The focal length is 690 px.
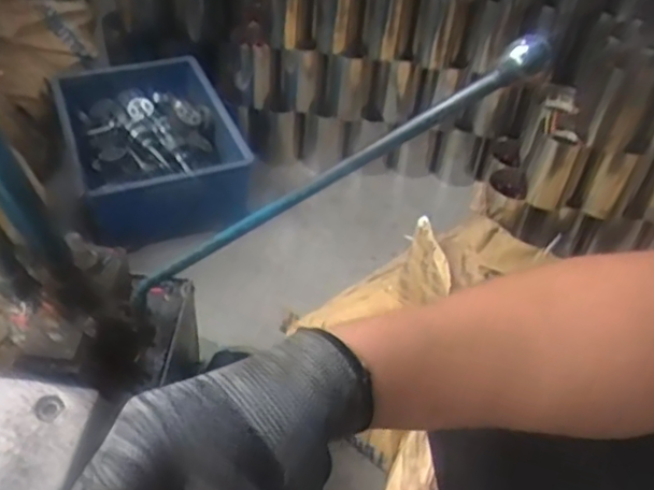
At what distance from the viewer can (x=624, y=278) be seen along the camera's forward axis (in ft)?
1.357

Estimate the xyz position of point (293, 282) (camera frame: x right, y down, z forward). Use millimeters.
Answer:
(-59, 65, 1204)

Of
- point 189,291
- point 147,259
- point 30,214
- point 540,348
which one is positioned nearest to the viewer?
point 540,348

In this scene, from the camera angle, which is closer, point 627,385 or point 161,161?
point 627,385

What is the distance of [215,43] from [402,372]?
46.70 inches

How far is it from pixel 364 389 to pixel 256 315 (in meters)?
0.752

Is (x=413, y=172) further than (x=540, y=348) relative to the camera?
Yes

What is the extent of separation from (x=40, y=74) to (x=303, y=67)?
0.511 meters

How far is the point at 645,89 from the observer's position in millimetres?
1048

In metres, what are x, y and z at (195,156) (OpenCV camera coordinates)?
(-0.247, -0.167, 1.282)

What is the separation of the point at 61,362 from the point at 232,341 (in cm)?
45.9

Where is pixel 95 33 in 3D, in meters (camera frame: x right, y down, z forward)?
(-0.517, -0.472, 1.511)

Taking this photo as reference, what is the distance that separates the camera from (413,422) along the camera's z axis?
380 millimetres

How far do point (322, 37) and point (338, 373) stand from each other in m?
0.974

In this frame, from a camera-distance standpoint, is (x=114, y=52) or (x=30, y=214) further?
(x=114, y=52)

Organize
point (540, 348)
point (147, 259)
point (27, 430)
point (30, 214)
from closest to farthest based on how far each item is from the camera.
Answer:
1. point (540, 348)
2. point (27, 430)
3. point (30, 214)
4. point (147, 259)

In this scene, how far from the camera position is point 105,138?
4.146 feet

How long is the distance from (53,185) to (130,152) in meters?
0.191

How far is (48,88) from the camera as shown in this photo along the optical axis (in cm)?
129.9

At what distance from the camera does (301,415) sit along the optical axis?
0.317m

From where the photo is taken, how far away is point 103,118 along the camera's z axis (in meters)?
1.268

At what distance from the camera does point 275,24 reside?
4.000 ft

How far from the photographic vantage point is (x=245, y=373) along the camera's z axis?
12.88 inches
